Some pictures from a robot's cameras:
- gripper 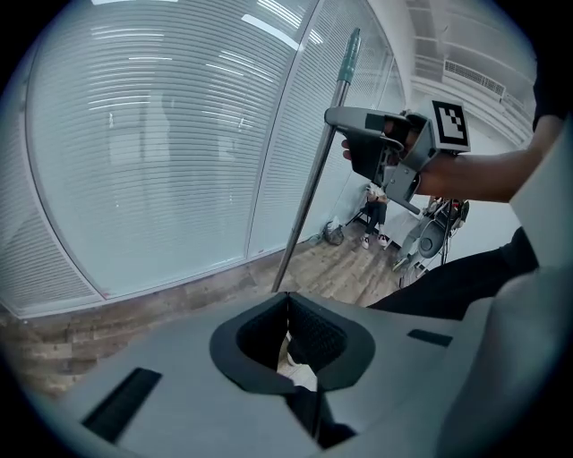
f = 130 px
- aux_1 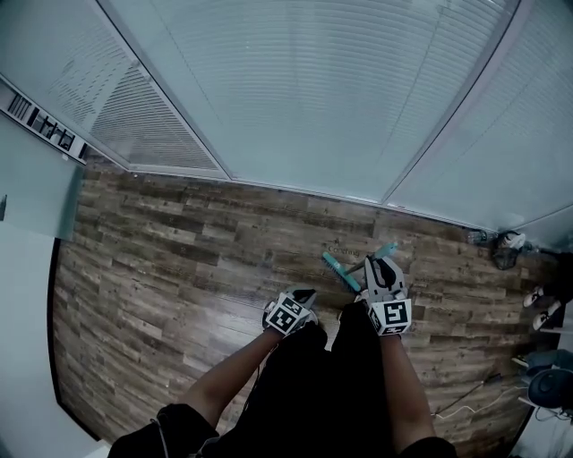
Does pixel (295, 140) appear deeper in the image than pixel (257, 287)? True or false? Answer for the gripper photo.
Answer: false
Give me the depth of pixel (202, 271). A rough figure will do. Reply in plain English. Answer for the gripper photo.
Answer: The range from the camera to pixel (202, 271) is 74 cm.
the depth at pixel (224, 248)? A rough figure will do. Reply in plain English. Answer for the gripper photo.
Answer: Pixel (224, 248) sits 79 cm from the camera.
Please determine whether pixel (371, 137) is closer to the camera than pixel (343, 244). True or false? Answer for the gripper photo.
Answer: true
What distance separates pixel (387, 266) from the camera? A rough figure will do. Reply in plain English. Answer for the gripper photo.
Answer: Pixel (387, 266) has a depth from the camera of 148 cm.
